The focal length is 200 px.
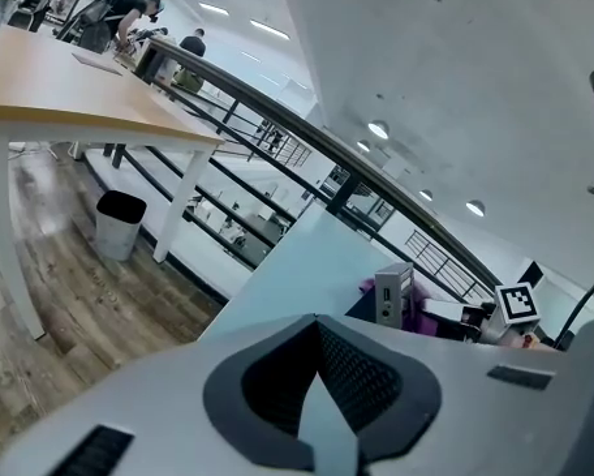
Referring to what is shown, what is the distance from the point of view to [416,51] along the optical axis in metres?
1.892

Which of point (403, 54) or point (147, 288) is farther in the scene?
point (403, 54)

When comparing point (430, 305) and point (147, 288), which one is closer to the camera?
point (430, 305)

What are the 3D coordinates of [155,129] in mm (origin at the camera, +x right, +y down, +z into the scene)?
(-398, -282, 439)

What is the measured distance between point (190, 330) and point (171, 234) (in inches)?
18.93

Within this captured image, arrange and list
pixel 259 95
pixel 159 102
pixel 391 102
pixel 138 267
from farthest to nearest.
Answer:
1. pixel 391 102
2. pixel 138 267
3. pixel 259 95
4. pixel 159 102

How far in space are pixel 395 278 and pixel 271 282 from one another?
0.480ft

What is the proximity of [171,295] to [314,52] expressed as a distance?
3.387 metres

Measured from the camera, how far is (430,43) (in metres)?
1.613

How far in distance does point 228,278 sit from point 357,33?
3.657m

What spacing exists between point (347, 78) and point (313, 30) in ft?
6.462

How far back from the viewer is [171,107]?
666mm

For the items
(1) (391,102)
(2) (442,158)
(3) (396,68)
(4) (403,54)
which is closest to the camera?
(4) (403,54)

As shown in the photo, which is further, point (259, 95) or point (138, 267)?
point (138, 267)

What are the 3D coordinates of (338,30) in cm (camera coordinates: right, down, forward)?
(49.2, -284.7, 181.3)

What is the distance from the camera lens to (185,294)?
989 mm

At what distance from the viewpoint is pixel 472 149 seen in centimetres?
302.7

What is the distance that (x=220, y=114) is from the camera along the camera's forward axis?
2.048 metres

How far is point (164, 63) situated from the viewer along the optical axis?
2.786 ft

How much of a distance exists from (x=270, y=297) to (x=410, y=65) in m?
4.021

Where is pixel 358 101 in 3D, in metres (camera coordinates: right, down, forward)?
(1.531, -3.486, 4.143)

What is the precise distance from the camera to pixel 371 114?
14.389ft

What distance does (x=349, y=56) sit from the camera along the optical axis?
2577 mm
